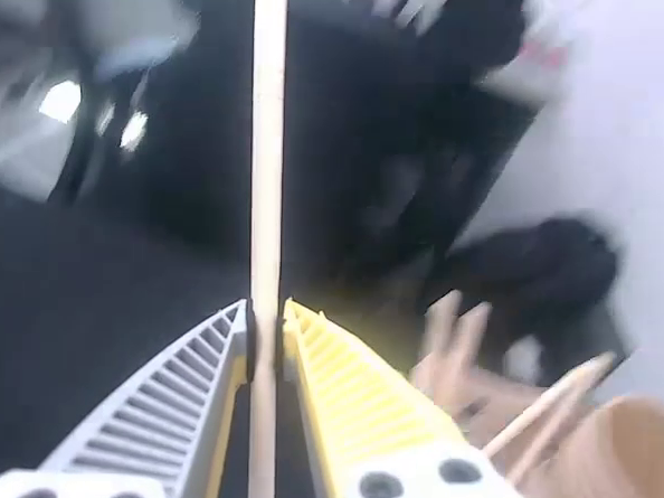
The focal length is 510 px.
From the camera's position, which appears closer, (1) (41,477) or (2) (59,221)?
(1) (41,477)

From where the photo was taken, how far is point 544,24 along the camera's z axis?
4.546 ft

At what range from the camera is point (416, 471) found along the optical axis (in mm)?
77

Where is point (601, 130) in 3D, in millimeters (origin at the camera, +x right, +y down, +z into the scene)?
(664, -292, 1277)

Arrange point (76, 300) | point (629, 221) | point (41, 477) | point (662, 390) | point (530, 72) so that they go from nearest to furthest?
point (41, 477) → point (76, 300) → point (662, 390) → point (629, 221) → point (530, 72)

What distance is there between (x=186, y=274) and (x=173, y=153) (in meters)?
0.204

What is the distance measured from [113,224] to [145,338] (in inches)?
5.92

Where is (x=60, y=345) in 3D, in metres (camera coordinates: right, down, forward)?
(-0.203, 0.072, 0.378)

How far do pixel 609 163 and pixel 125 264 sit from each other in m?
1.178

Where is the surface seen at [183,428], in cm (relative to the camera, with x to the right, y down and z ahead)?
(-2.6, 3.1, 8.8)

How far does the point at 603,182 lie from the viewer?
4.110 ft

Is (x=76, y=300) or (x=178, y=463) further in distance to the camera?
(x=76, y=300)

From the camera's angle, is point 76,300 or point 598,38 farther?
point 598,38

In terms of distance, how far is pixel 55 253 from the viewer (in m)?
0.445

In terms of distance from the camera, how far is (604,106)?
4.207 ft

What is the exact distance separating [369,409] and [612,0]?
60.52 inches

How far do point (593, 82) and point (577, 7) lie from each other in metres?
0.212

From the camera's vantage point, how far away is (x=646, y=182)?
44.64 inches

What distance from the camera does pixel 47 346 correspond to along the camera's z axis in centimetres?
37.4

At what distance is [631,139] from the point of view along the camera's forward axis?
1.193 metres

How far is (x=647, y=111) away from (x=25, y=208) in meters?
1.241

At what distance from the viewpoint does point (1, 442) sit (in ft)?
1.025

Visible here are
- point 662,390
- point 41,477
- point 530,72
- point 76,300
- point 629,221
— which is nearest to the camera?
point 41,477
